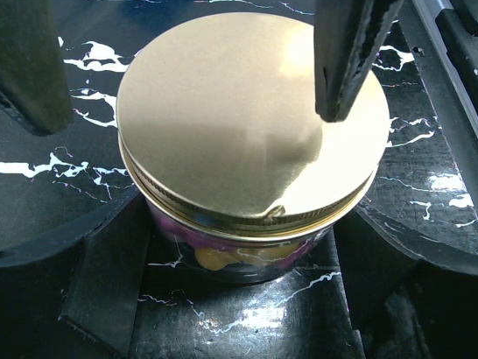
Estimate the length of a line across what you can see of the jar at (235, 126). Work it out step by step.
Actual size ≈ 8.0 cm
Edges: (150, 42), (334, 223)
Apparent size = √((334 − 150)² + (223 − 42)²) = 258 px
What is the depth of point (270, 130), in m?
0.096
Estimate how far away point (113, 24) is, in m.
0.212
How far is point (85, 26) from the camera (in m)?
0.208
